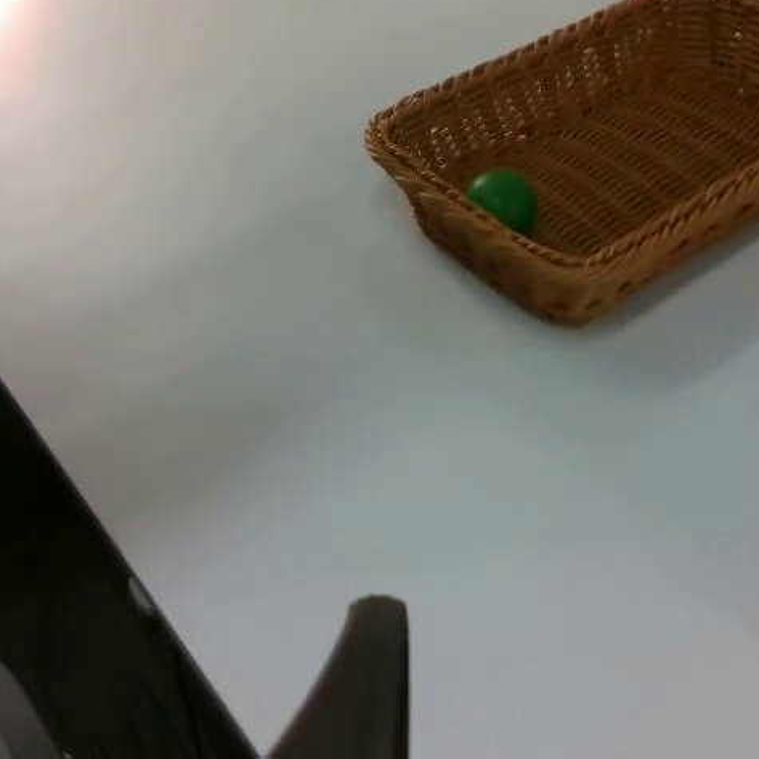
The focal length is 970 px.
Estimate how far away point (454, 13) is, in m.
0.77
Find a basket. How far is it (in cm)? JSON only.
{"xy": [666, 117], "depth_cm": 64.8}
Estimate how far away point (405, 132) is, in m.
0.59
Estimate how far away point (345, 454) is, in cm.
49.1
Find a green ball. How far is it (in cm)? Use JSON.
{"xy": [499, 190], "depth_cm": 54.8}
